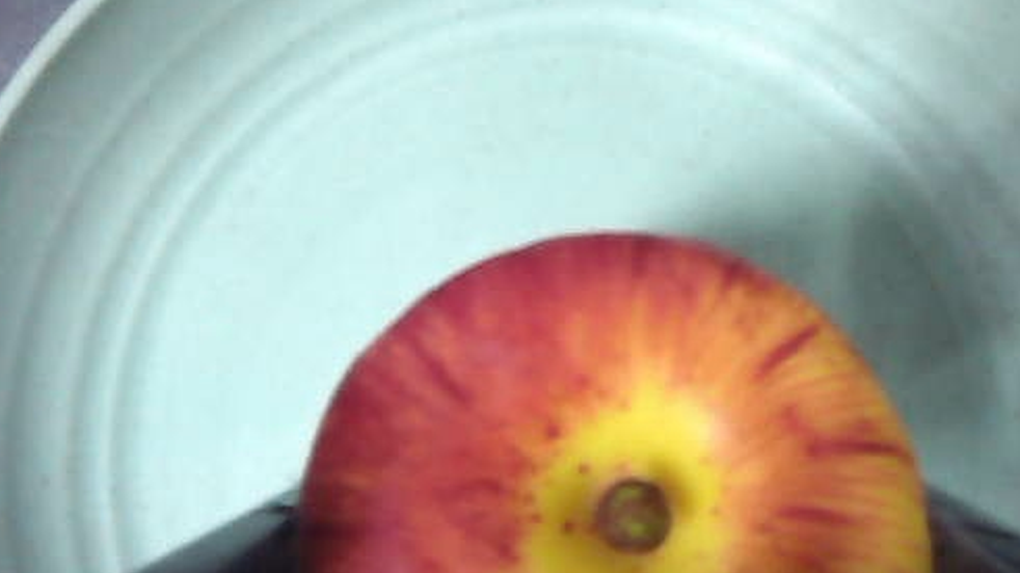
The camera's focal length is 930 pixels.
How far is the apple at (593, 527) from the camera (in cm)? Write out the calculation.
Physical size ~ 6.2 cm
Endpoints: (302, 527), (927, 527)
Apparent size = 927 - 302 = 625 px
Depth = focal length * physical size / apparent size = 930 * 6.2 / 625 = 9.2 cm
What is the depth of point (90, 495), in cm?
15.4
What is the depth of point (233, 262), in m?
0.156
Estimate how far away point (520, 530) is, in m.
0.089
